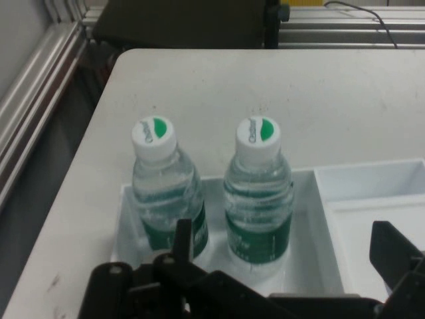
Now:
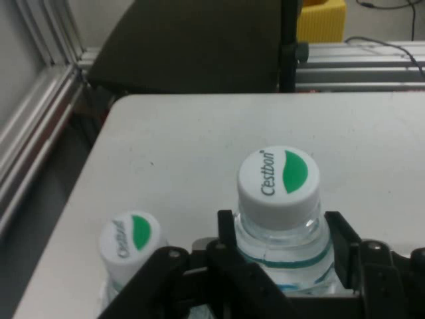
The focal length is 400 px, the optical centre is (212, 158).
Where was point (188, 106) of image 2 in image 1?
[184, 59]
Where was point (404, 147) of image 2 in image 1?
[363, 94]
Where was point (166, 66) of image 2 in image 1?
[164, 23]
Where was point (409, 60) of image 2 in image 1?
[378, 23]
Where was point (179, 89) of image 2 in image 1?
[176, 44]
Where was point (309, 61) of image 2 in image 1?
[291, 22]
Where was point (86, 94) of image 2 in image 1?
[89, 49]
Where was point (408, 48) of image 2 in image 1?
[379, 12]
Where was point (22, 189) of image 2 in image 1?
[38, 131]
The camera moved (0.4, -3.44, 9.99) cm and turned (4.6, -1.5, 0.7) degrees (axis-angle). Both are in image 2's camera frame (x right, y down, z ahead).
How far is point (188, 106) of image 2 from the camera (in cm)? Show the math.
Match in image 1: (184, 59)
Lens distortion: small
Corrected for the turn = (184, 59) rotated by (-4.6, 1.5, -0.7) degrees = (194, 93)
Parallax in y = 93 - 106 = -13 px
Pixels from centre = 93 - 158 = -65 px
Depth = (focal length · move down - pixels from centre · move ahead) / parallax = (400 · (-3.44) - (-65) · 9.99) / (-13) = (-1376 - (-649.35)) / (-13) = -726.65 / (-13) = 55.9 cm
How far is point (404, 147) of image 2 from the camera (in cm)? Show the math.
Match in image 1: (363, 94)
Lens distortion: small
Corrected for the turn = (363, 94) rotated by (-4.6, 1.5, -0.7) degrees = (373, 124)
Parallax in x = 373 - 404 = -31 px
Pixels from centre = 373 - 212 = 161 px
Depth = (focal length · move right - pixels from centre · move ahead) / parallax = (400 · 0.4 - 161 · 9.99) / (-31) = (160 - 1608.39) / (-31) = -1448.39 / (-31) = 46.7 cm
